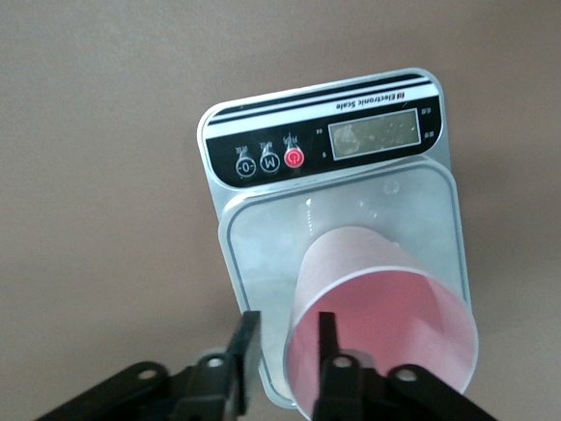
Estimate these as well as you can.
fingertip centering move for the grey kitchen scale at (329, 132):
0.8 in to the right, 3.7 in up.
the grey kitchen scale distance along gripper axis:
2.8 in.
